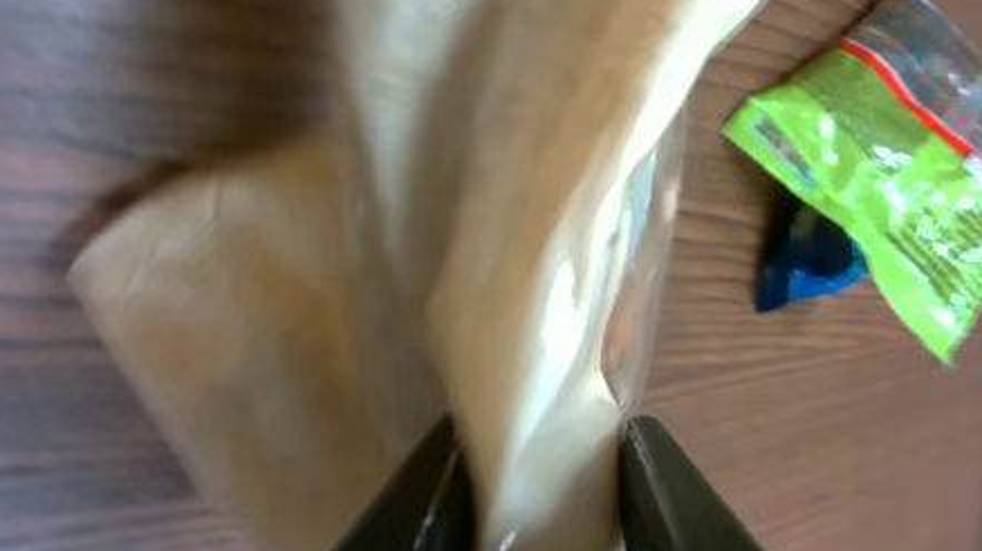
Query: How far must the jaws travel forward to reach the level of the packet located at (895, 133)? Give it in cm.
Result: approx. 24.5 cm
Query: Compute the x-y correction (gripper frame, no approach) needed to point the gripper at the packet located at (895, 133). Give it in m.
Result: right 0.159 m / down 0.045 m
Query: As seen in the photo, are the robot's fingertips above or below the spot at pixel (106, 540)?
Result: above
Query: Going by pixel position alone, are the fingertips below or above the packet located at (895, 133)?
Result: below
